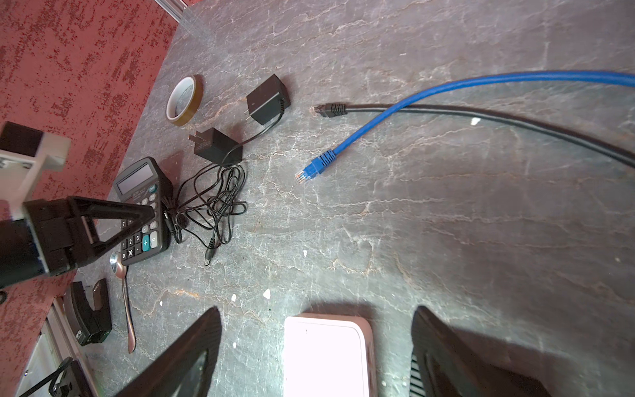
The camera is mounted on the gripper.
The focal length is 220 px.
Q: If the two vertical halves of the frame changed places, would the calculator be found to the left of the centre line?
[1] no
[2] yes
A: [1]
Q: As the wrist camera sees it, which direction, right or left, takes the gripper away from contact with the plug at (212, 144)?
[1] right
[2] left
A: [1]
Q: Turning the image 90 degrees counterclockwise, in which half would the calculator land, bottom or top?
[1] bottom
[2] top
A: [1]
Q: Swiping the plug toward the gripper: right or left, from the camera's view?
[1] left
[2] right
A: [2]
